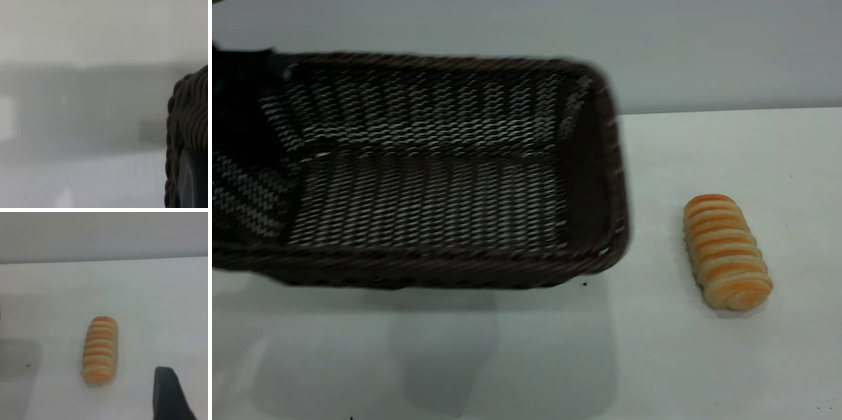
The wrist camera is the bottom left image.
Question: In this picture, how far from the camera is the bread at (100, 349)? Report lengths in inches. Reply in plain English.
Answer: Depth: 19.5 inches.

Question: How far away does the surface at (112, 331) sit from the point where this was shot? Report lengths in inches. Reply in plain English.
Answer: The camera is 21.0 inches from the surface at (112, 331).

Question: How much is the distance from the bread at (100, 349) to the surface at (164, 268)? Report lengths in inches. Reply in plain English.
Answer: Looks like 12.5 inches.

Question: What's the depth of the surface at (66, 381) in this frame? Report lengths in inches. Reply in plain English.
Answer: 19.8 inches.

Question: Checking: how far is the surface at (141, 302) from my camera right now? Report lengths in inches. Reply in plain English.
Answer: The camera is 24.6 inches from the surface at (141, 302).

